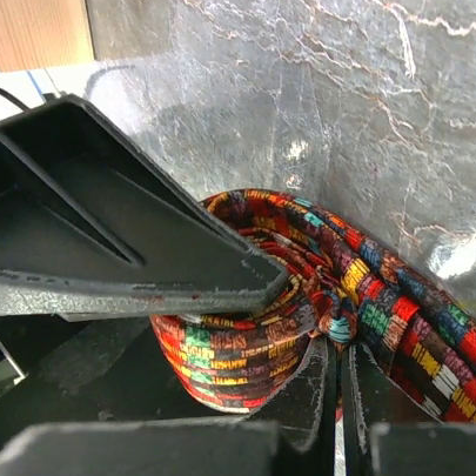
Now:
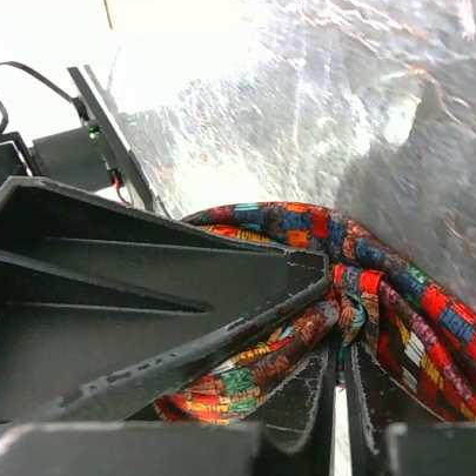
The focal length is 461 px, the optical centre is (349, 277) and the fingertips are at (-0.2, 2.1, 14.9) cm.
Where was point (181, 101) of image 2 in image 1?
[163, 126]
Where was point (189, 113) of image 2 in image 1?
[171, 137]
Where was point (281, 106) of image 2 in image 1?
[259, 129]
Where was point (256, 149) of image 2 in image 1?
[234, 169]
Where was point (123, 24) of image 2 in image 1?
[109, 54]
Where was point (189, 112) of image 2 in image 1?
[171, 136]
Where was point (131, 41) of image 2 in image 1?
[115, 68]
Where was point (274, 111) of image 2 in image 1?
[253, 134]
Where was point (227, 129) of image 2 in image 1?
[207, 151]
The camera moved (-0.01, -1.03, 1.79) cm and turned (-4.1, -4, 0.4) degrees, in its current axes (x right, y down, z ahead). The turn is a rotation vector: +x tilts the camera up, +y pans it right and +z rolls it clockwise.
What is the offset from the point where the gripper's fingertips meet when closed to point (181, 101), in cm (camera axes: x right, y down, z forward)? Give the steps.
Same point in image 1: (163, 126)
Lens distortion: small
Without the rotation = (163, 126) rotated by (4.1, 4, -0.4) degrees = (194, 94)
Parallax in x = 194 - 181 = 13 px
Pixels from centre = 194 - 349 = -155 px
Depth = (focal length * move right - pixels from centre * move ahead) / parallax = (461 * (-0.01) - (-155) * 1.79) / 13 = (-4.61 - (-277.45)) / 13 = 272.84 / 13 = 21.0 cm
Right of the camera = (x - centre x) * depth / focal length = (181 - 349) * 21.0 / 461 = -7.7 cm
Down from the camera = (y - centre y) * depth / focal length = (101 - 277) * 21.0 / 461 = -8.0 cm
From the fingertips = (right, down, depth) - fingertips = (-7.7, -8.0, 21.0) - (-0.2, 2.1, 14.9) = (-7.5, -10.1, 6.1) cm
Would closing now pinch that exact spot? no
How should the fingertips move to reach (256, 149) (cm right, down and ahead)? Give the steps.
Same point in image 1: (234, 169)
Lens distortion: small
Without the rotation = (234, 169) rotated by (4.1, 4, -0.4) degrees = (265, 136)
Parallax in y = 136 - 149 = -13 px
Pixels from centre = 136 - 277 = -141 px
Depth = (focal length * move down - pixels from centre * move ahead) / parallax = (461 * (-1.03) - (-141) * 1.79) / (-13) = (-474.83 - (-252.39)) / (-13) = -222.44 / (-13) = 17.1 cm
Right of the camera = (x - centre x) * depth / focal length = (256 - 349) * 17.1 / 461 = -3.4 cm
Down from the camera = (y - centre y) * depth / focal length = (149 - 277) * 17.1 / 461 = -4.7 cm
From the fingertips = (right, down, depth) - fingertips = (-3.4, -4.7, 17.1) - (-0.2, 2.1, 14.9) = (-3.2, -6.8, 2.2) cm
Would closing now pinch that exact spot? no
